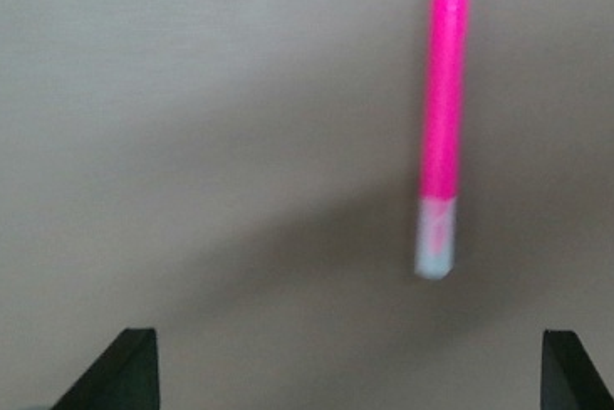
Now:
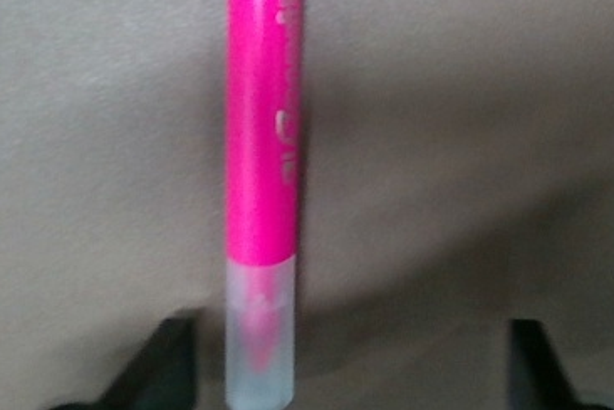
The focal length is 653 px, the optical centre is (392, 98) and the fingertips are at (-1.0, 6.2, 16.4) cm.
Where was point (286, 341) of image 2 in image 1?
[449, 241]
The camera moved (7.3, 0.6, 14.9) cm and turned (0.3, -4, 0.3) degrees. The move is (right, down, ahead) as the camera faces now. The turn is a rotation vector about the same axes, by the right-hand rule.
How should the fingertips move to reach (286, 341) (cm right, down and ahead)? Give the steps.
In image 1: (449, 241)
Lens distortion: small
With the camera's turn undone = (449, 241) rotated by (-0.3, 4, -0.3) degrees = (496, 245)
Shift in x = 496 − 286 = 210 px
Pixels from centre = 496 − 392 = 104 px
Depth = (focal length × move right − pixels from centre × move ahead) / shift = (653 × 7.3 − 104 × 14.9) / 210 = (4766.9 − 1549.6) / 210 = 3217.3 / 210 = 15.3 cm
Right of the camera = (x − centre x) × depth / focal length = (286 − 392) × 15.3 / 653 = -2.5 cm
Down from the camera = (y − centre y) × depth / focal length = (341 − 98) × 15.3 / 653 = 5.7 cm
Offset = (right, down, depth) − fingertips = (-2.5, 5.7, 15.3) − (-1.0, 6.2, 16.4) = (-1.5, -0.5, -1.1) cm
If I closed now, would that point be between the fingertips? yes
